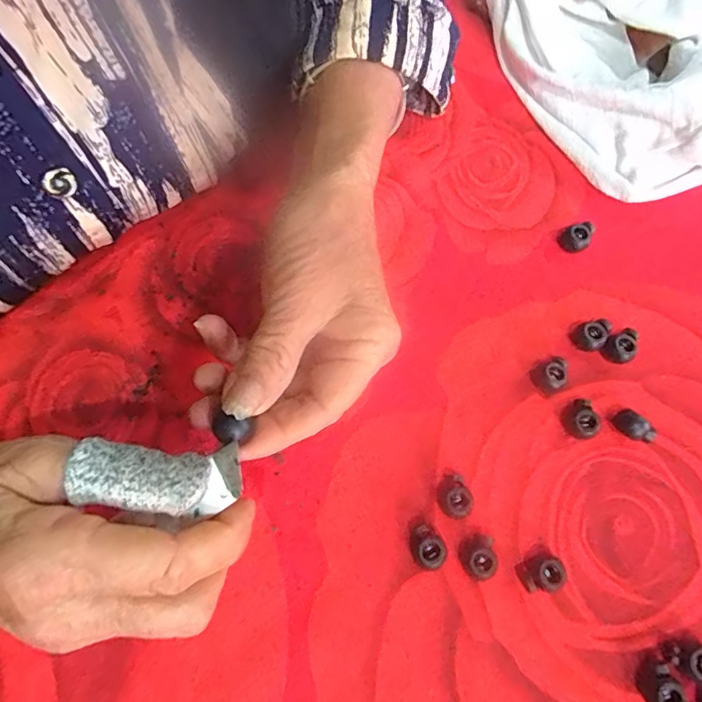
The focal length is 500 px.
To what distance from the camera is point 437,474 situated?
24.2cm

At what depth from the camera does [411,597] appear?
0.729 feet

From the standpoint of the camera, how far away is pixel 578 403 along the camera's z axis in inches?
9.75

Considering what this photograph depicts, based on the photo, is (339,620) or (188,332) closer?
(339,620)

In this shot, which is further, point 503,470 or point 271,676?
point 503,470

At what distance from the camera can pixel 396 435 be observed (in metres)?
0.249

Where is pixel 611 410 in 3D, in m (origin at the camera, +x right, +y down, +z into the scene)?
(0.132, 0.030, 0.253)

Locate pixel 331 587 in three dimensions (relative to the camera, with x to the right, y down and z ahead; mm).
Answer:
(-9, 104, 220)

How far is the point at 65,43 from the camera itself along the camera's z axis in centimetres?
18.1

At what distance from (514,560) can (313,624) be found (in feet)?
0.314

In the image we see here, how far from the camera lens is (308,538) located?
227 mm

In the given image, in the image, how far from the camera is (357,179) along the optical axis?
218 millimetres

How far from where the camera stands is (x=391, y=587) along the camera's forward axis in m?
0.223

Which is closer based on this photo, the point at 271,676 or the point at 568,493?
the point at 271,676

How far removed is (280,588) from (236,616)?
0.021 m

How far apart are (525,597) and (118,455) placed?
18.3 cm

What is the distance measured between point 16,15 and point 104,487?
0.515 feet

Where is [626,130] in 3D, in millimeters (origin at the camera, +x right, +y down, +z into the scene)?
(157, -126, 284)

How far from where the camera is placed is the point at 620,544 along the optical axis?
233mm

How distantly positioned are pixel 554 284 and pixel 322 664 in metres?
0.223

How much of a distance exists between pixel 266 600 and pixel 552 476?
14.5cm
